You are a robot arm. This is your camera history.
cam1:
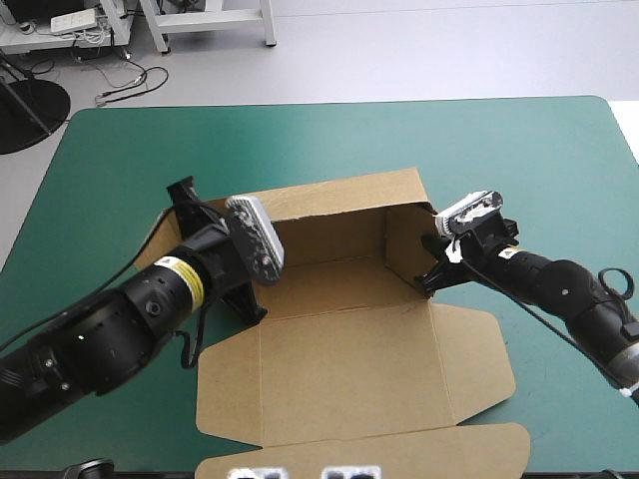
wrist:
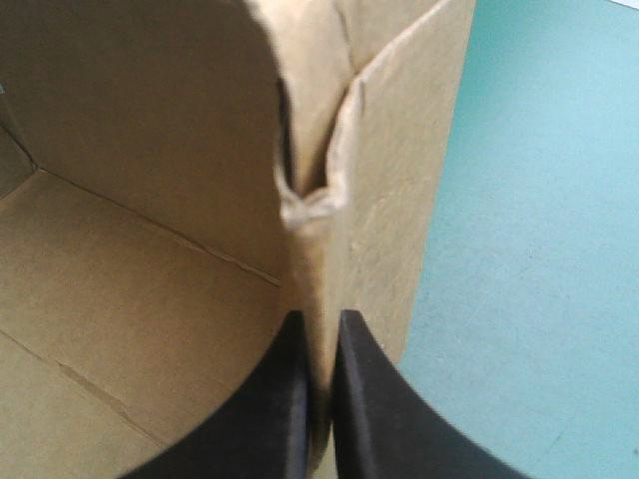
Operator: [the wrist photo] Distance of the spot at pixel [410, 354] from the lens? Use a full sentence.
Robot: The range from the camera to the spot at pixel [410, 354] is 0.277m.
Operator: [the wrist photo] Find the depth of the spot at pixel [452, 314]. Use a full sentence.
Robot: The z-distance from the camera to the spot at pixel [452, 314] is 0.291m.
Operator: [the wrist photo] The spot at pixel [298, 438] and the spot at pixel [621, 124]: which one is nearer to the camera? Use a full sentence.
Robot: Comparing the spot at pixel [298, 438] with the spot at pixel [621, 124], the nearer to the camera is the spot at pixel [298, 438].
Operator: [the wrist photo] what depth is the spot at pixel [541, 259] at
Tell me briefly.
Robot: The depth of the spot at pixel [541, 259] is 0.311m.
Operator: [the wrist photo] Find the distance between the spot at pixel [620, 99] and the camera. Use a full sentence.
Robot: From the lens, the spot at pixel [620, 99] is about 0.394m away.
